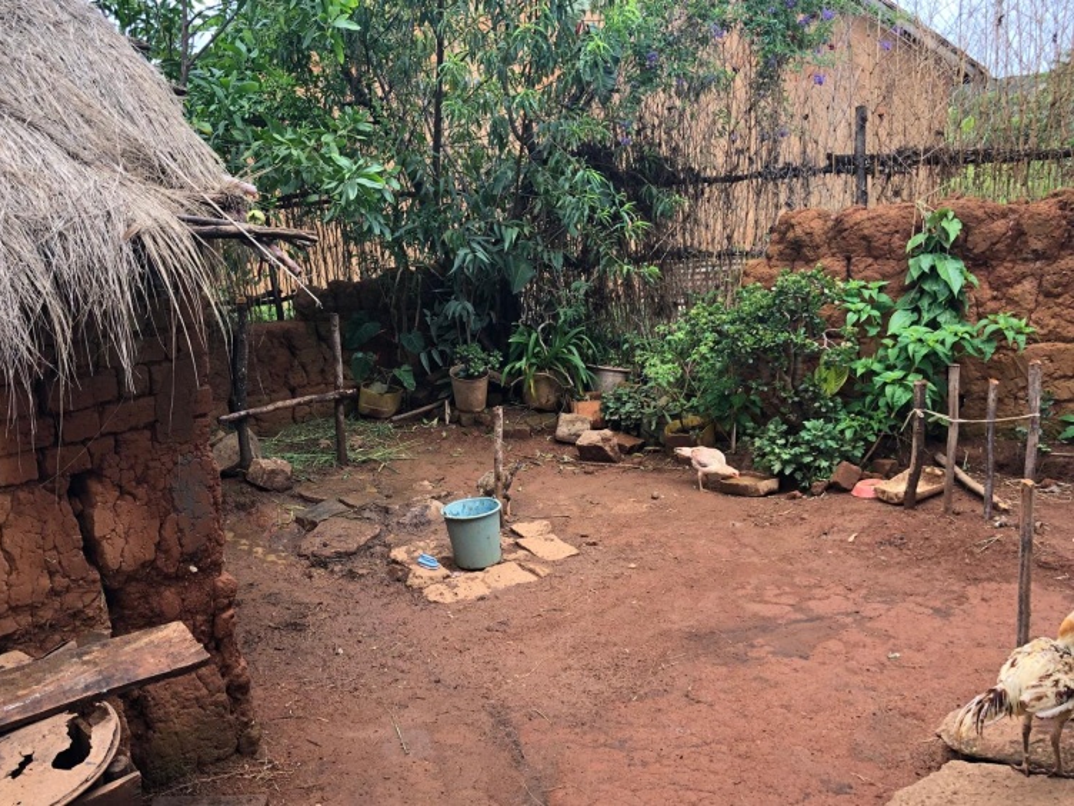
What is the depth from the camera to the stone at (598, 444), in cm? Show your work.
Edges: (575, 446), (619, 446)
Actual size parallel to the image plane ≈ 36.9 cm
Apparent size = 619 - 575 = 44 px
Focal length ≈ 920 px
Distance from the camera = focal length × actual size / apparent size = 920 × 36.9 / 44 = 771.5 cm
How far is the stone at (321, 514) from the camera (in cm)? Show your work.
Edges: (297, 523), (342, 502)
Actual size parallel to the image plane ≈ 36.0 cm
Apparent size = √((342 - 297)² + (523 - 502)²) = 50 px
Distance from the camera = focal length × actual size / apparent size = 920 × 36.0 / 50 = 662.4 cm
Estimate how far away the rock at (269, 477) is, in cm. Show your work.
Edges: (245, 476), (293, 476)
Actual size parallel to the image plane ≈ 38.4 cm
Apparent size = 293 - 245 = 48 px
Distance from the camera = focal length × actual size / apparent size = 920 × 38.4 / 48 = 736.0 cm
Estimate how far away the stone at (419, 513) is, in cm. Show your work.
Edges: (395, 521), (443, 506)
Actual size parallel to the image plane ≈ 35.6 cm
Apparent size = √((443 - 395)² + (521 - 506)²) = 50 px
Distance from the camera = focal length × actual size / apparent size = 920 × 35.6 / 50 = 655.0 cm
